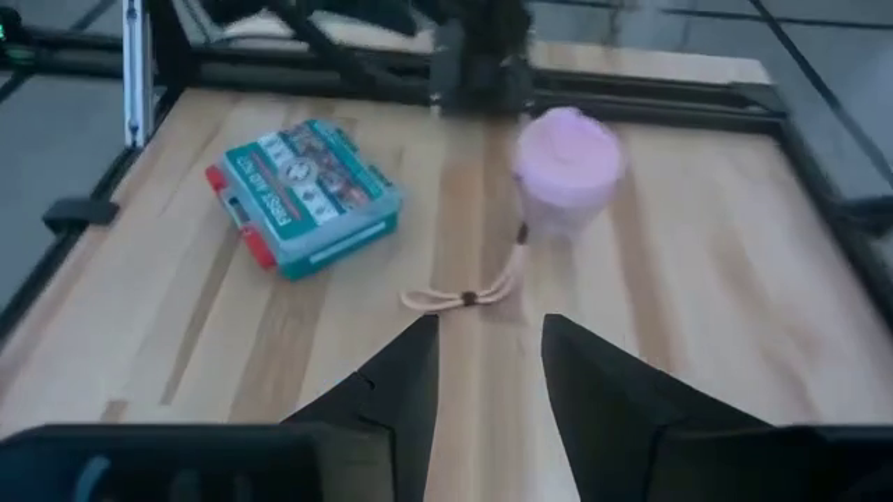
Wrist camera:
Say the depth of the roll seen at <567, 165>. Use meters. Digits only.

0.378

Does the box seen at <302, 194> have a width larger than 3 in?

Yes.

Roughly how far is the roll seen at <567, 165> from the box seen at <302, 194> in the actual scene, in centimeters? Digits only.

22.8

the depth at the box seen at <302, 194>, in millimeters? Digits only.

391

